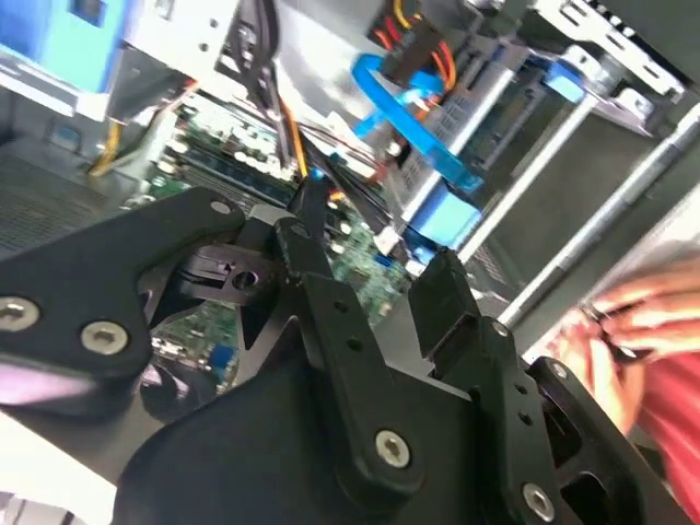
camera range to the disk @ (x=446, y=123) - 0.24 m
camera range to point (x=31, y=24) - 0.16 m
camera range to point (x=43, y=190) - 0.29 m
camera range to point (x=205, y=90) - 0.32 m
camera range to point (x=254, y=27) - 0.21 m
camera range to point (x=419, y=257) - 0.23 m
